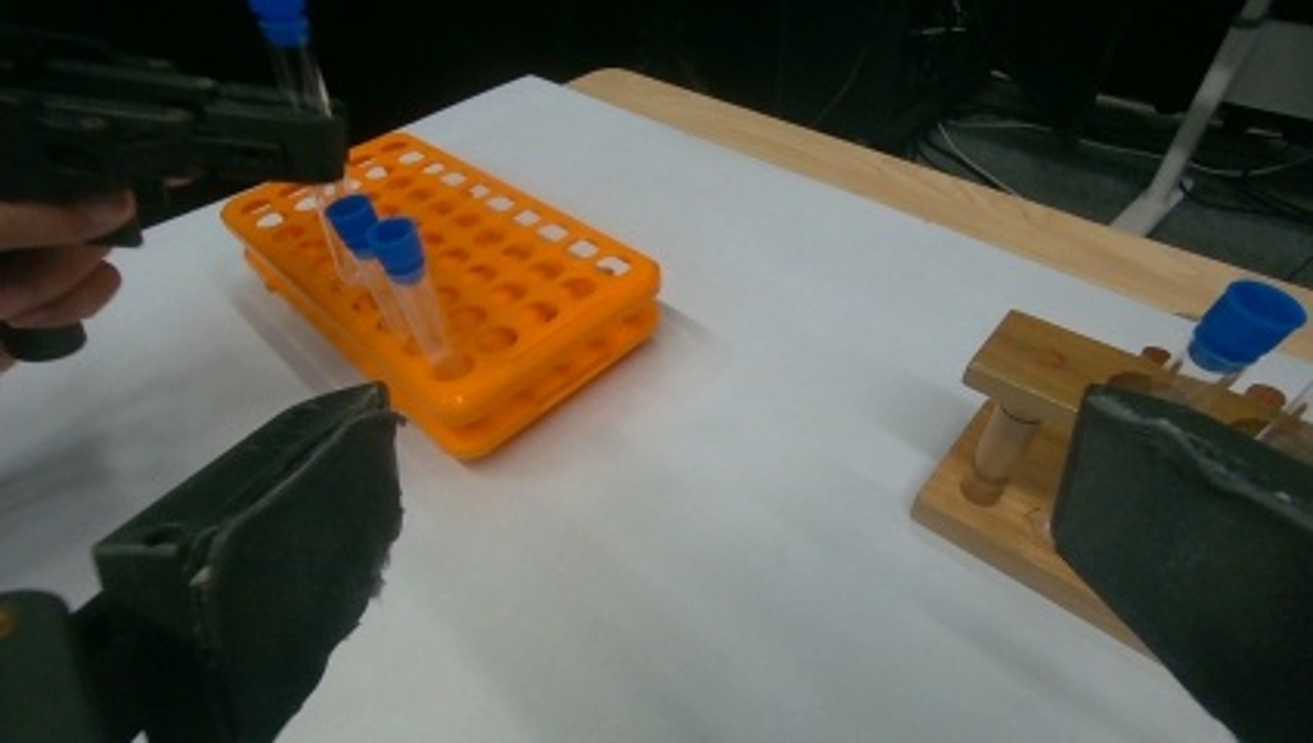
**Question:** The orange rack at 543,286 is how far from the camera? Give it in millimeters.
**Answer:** about 308 millimeters

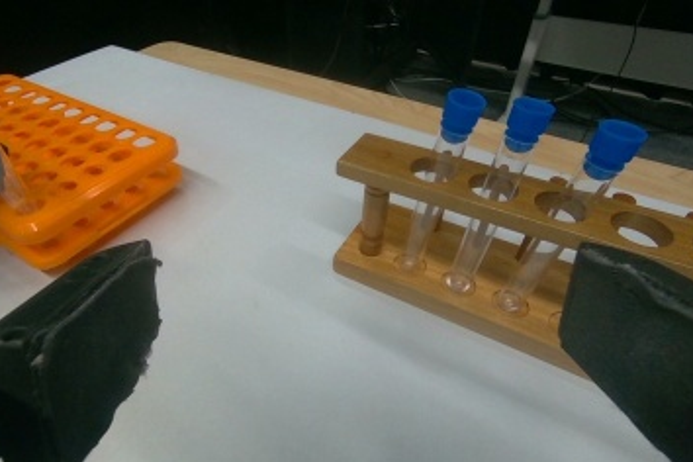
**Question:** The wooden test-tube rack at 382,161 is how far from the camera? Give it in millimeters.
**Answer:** about 217 millimeters

